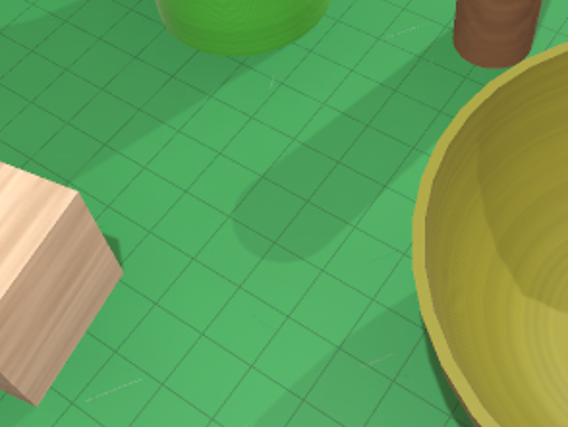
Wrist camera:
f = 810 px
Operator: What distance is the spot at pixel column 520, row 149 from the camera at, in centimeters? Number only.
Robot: 23.5
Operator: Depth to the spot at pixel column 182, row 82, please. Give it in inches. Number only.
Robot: 11.9
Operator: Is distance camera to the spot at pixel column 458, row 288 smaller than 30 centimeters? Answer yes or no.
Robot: Yes
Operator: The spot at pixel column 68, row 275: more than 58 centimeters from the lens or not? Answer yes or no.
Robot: No
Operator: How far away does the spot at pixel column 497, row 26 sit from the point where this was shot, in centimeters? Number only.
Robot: 27.2
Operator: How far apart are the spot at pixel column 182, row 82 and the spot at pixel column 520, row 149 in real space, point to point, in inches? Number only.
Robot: 5.1
